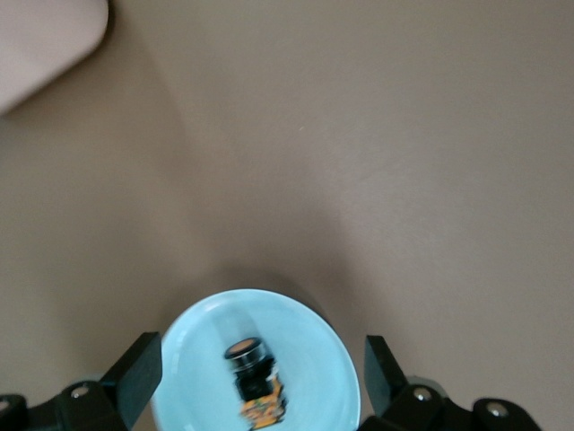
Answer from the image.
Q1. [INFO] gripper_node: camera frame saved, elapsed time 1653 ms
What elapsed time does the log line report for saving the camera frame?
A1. The log line reports an elapsed time of 1653 ms.

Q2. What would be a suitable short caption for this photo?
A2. Small dark bottle on a light blue plate

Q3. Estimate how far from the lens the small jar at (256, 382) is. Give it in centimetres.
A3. about 28.1cm

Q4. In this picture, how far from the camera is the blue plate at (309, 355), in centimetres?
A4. about 30.2cm

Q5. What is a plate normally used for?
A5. A plate is normally used for holding or serving food.

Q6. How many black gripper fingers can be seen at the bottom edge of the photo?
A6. Two fingers

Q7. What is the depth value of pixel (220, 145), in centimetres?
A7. about 32.1cm

